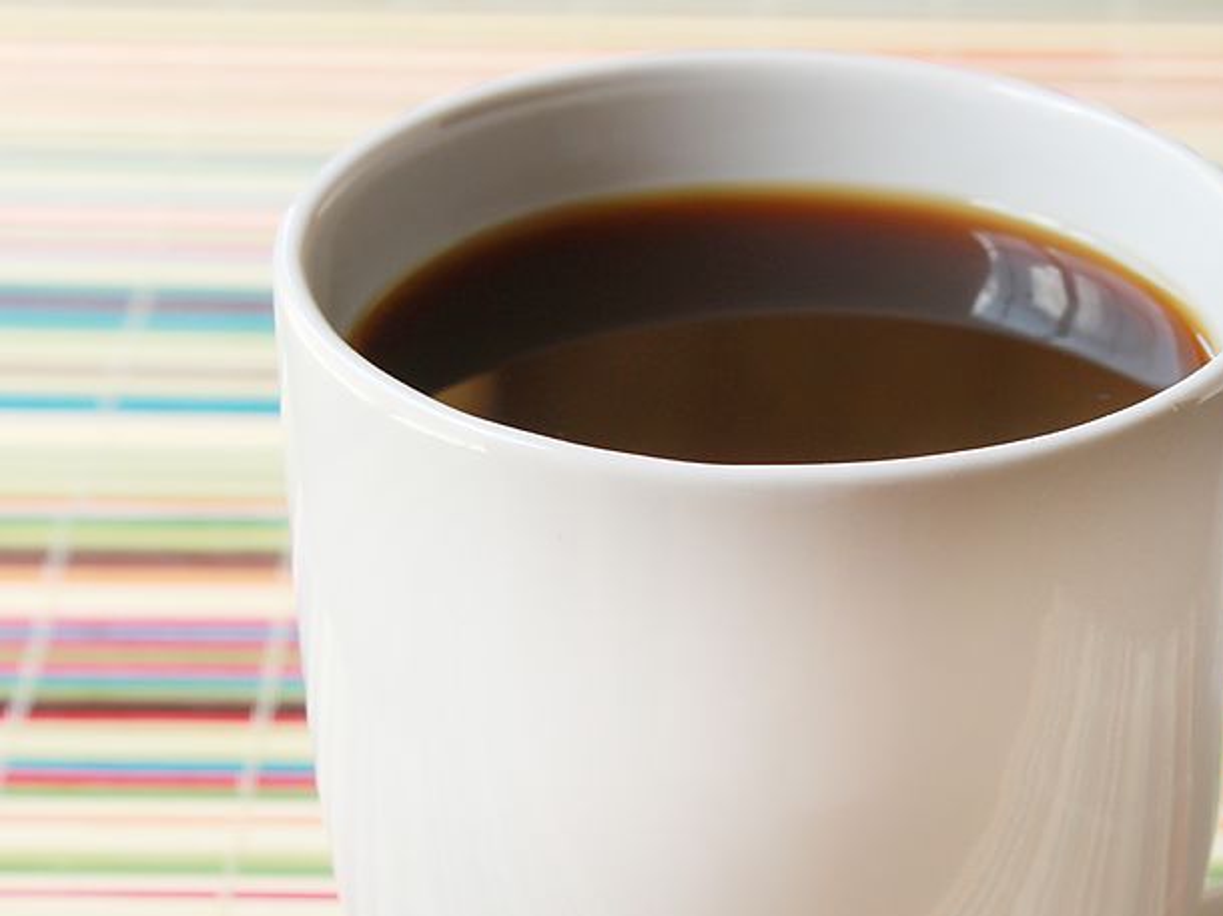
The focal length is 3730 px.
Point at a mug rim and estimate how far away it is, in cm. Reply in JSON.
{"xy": [891, 468], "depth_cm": 29.6}
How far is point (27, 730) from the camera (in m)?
0.426
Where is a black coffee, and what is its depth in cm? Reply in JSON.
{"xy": [780, 329], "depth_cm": 36.0}
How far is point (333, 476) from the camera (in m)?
0.313
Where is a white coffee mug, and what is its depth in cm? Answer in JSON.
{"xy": [867, 666], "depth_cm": 30.3}
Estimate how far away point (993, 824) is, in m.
0.316
